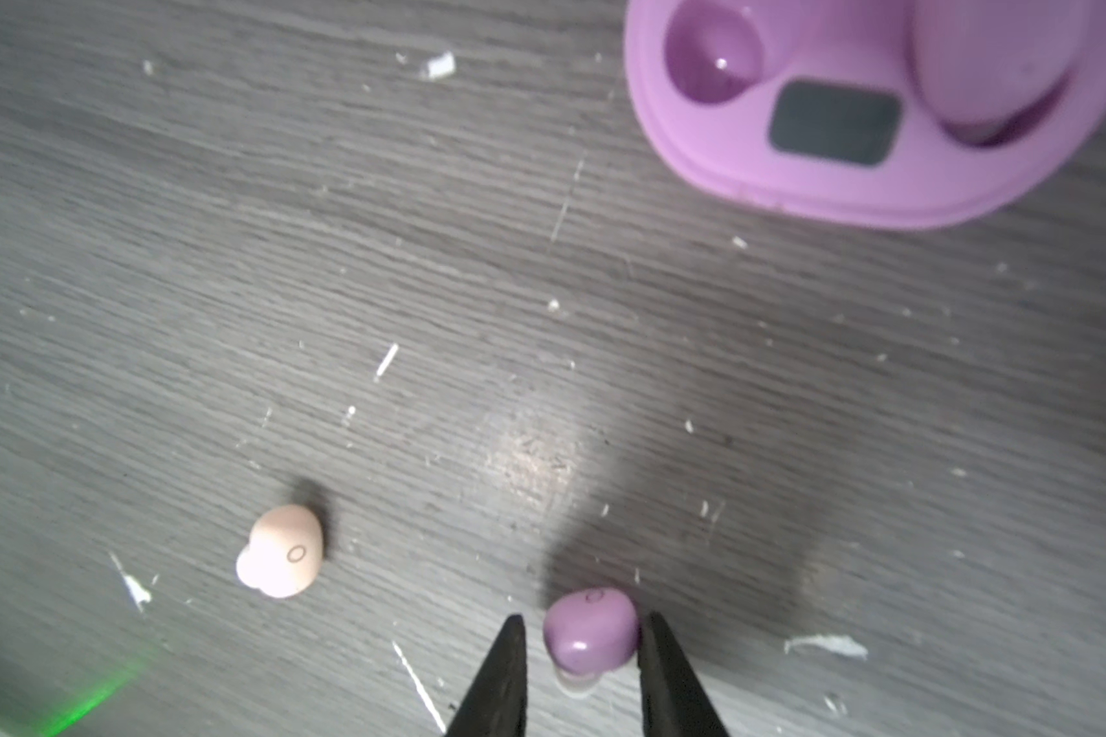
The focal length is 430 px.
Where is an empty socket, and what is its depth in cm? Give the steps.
Location: (716, 55)
Edge pixels: (665, 38), (761, 70)
Size in pixels = √((761 - 665)² + (70 - 38)²) = 101 px
Real size ≈ 1.4 cm
Depth = focal length · real size / size in pixels = 430 · 1.4 / 101 = 6.0 cm
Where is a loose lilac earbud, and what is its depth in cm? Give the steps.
Location: (589, 632)
Edge pixels: (548, 654), (639, 619)
Size in pixels = √((639 - 548)² + (654 - 619)²) = 97 px
Real size ≈ 2.0 cm
Depth = focal length · real size / size in pixels = 430 · 2.0 / 97 = 8.9 cm
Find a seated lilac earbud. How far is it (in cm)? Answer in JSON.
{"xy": [981, 62], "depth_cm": 4.9}
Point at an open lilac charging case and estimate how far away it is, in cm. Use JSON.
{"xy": [932, 189], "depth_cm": 5.6}
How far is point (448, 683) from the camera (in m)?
0.120
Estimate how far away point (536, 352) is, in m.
0.092
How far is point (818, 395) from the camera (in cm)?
8.2
